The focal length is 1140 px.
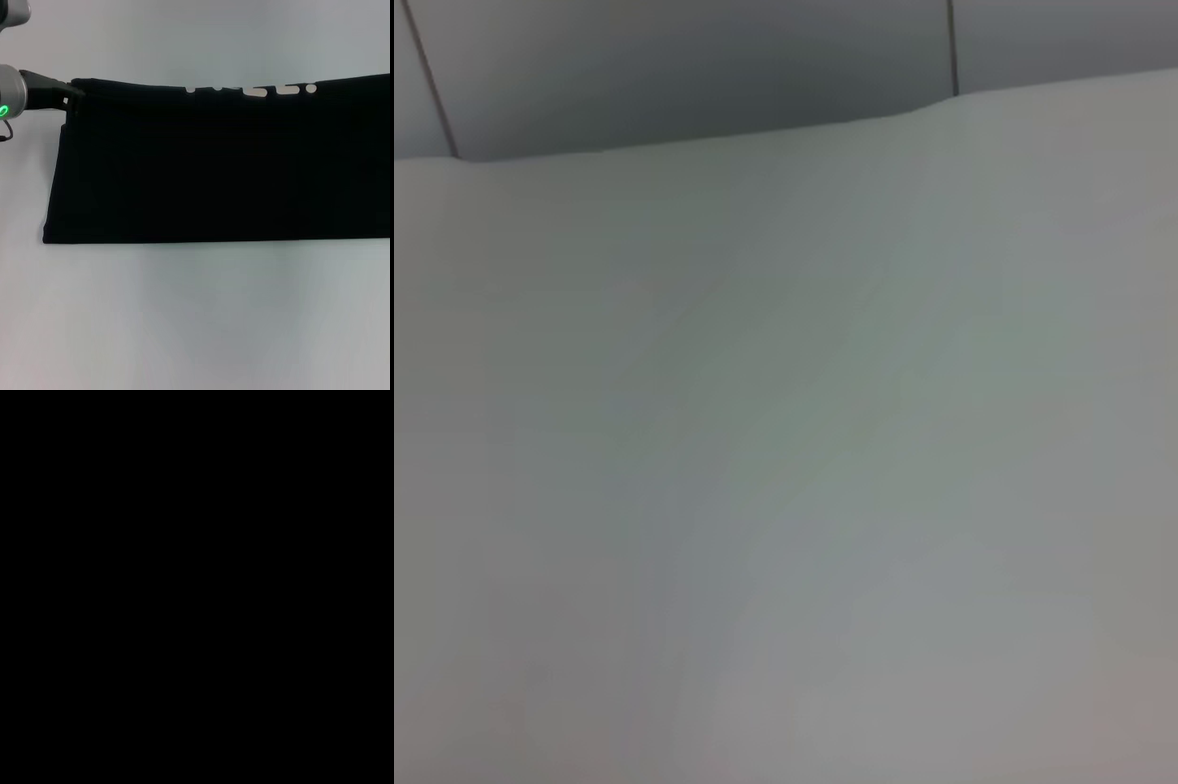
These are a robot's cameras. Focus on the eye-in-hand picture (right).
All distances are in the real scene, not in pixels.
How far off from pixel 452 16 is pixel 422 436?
36.9 cm

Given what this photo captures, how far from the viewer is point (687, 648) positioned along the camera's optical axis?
1.300 ft

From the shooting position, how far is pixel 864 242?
0.63 meters

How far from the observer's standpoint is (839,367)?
53.1cm

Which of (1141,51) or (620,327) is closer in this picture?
(620,327)

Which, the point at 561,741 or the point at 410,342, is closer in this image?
the point at 561,741

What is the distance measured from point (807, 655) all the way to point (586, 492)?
13.7 cm

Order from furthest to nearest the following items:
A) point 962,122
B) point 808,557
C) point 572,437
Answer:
point 962,122 → point 572,437 → point 808,557

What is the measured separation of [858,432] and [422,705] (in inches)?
7.98

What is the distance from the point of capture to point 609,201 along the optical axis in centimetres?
73.4

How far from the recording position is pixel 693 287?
61.7cm

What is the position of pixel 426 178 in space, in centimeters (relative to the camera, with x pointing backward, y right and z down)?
(-81.4, -25.8, -15.4)

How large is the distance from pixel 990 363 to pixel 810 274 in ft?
0.43

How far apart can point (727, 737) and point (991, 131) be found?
48.7 cm

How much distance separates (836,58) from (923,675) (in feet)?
1.68

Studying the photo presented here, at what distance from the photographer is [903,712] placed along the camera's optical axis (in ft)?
1.19

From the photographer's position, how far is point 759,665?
386 millimetres

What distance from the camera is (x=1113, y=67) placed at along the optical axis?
784 mm

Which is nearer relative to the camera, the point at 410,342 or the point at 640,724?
the point at 640,724

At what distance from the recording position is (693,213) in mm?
699

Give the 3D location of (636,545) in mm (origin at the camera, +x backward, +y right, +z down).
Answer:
(-447, -58, 60)

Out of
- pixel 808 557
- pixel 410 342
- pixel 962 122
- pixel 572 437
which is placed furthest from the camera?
pixel 962 122

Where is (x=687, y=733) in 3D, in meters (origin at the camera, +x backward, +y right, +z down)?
(-0.366, -0.031, 0.109)
